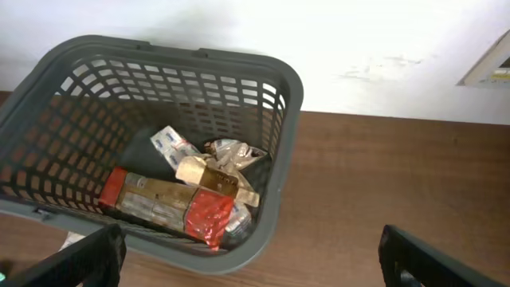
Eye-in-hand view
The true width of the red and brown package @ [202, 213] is 84mm.
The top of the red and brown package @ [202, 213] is 126mm above the table.
